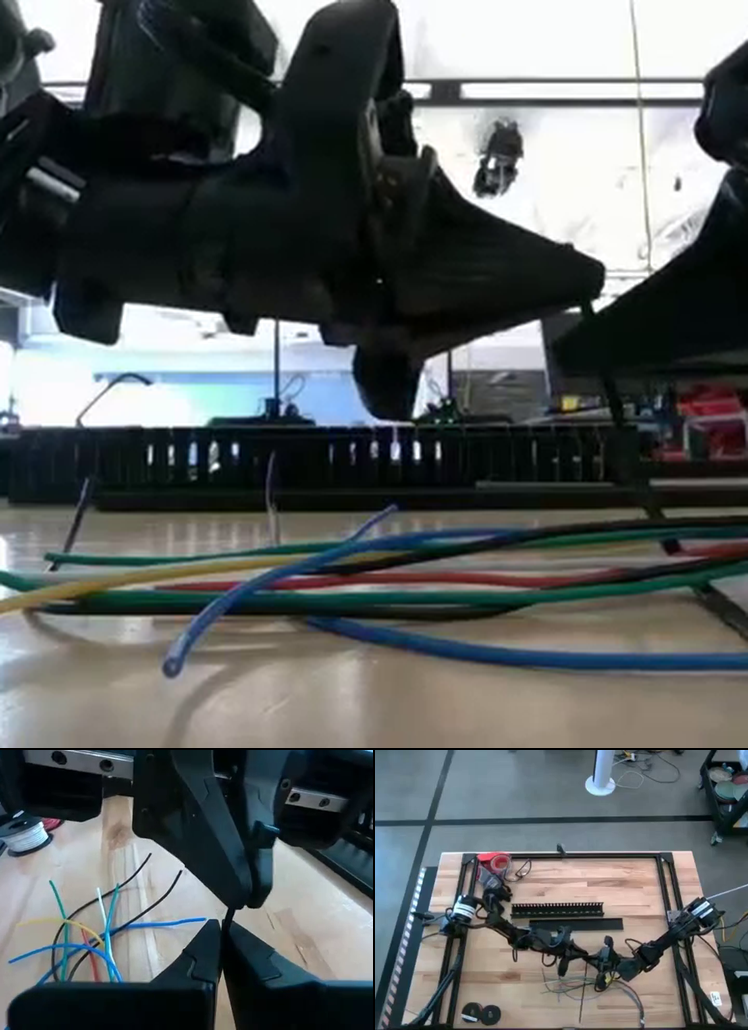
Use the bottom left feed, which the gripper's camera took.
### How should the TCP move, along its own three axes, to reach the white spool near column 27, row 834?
259 mm left, then 6 mm up, then 261 mm forward

